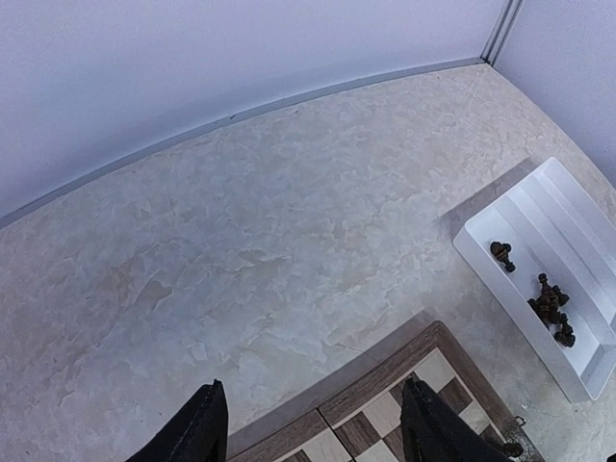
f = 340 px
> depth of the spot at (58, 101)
Around 12.4 inches
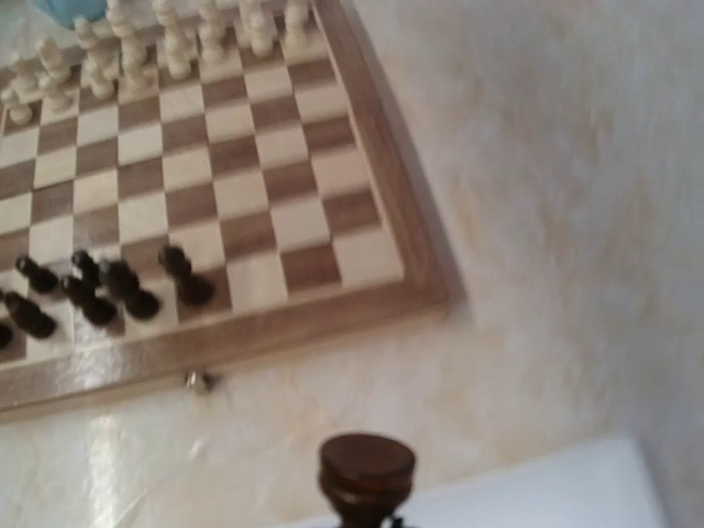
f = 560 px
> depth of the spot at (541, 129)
Around 15.0 inches
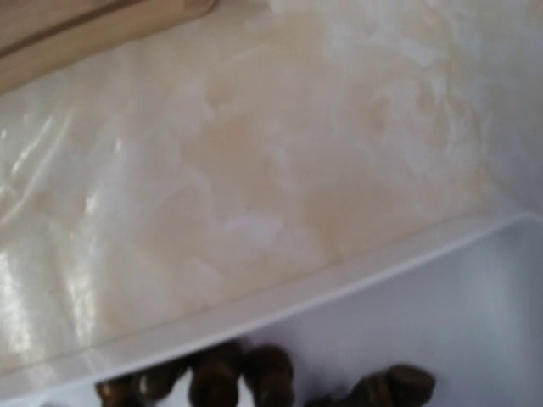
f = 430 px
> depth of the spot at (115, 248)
Around 5.2 inches
